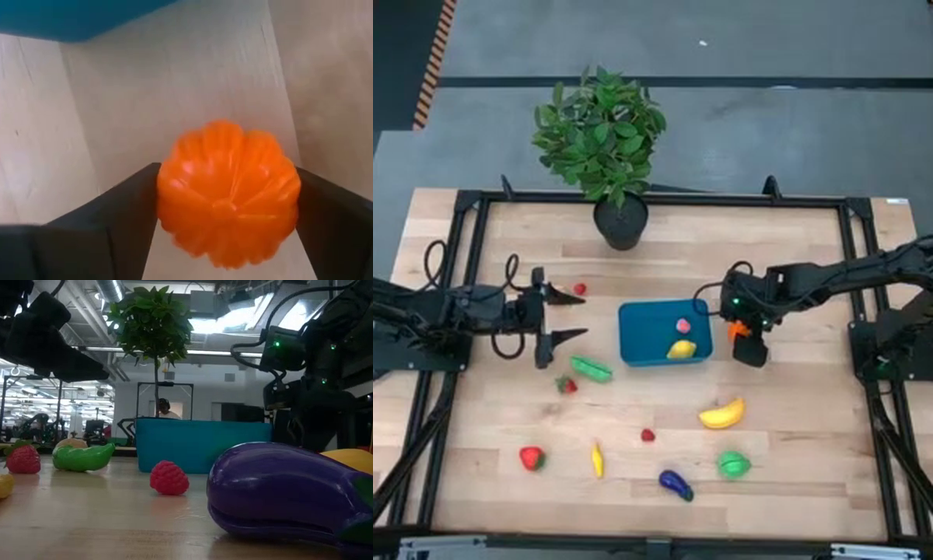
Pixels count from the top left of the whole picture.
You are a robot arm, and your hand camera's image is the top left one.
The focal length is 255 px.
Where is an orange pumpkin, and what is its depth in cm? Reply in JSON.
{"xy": [227, 203], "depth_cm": 8.0}
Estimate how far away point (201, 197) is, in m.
0.08
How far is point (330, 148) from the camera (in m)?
0.11
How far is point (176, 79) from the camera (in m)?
0.11
